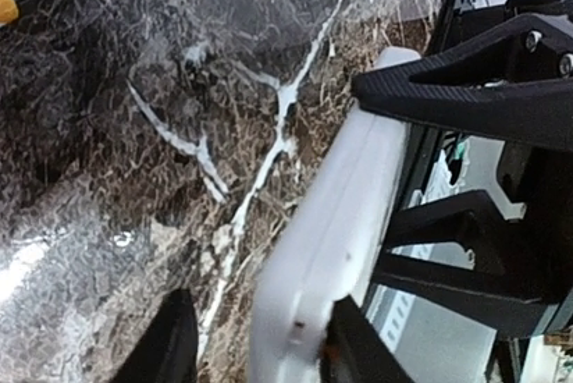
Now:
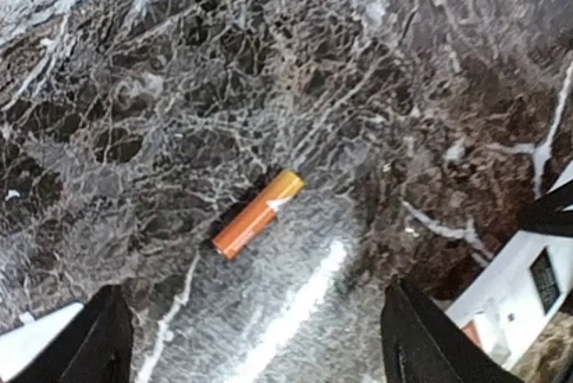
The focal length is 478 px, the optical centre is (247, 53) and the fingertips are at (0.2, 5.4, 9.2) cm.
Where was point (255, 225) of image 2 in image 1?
out of view
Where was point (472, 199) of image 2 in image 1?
[208, 113]
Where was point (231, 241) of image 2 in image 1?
out of view
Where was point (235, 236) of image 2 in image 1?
out of view
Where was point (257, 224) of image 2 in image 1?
out of view
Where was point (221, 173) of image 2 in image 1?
out of view
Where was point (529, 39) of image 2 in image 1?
out of view
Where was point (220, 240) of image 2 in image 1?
out of view
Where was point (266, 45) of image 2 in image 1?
out of view
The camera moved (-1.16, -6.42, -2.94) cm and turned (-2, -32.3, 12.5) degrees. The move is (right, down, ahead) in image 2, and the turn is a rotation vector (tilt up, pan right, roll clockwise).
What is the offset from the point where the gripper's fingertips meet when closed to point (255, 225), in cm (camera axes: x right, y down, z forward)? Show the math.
Same point in image 1: out of view, so can't triangulate
Estimated depth ~ 18.0 cm
Right of the camera ~ 0.3 cm
Down from the camera ~ 6.7 cm
Offset = (right, down, depth) - fingertips = (0.3, 6.7, 18.0) - (0.2, 5.4, 9.2) = (0.1, 1.3, 8.8) cm
If I closed now, would that point be between the fingertips? no
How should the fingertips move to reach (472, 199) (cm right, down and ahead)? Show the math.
Same point in image 1: (208, 113)
Lens distortion: too large to triangulate
Estimated depth ~ 21.7 cm
Right of the camera ~ 11.4 cm
Down from the camera ~ 7.4 cm
Offset = (right, down, depth) - fingertips = (11.4, 7.4, 21.7) - (0.2, 5.4, 9.2) = (11.2, 2.0, 12.5) cm
If I closed now, would that point be between the fingertips? no
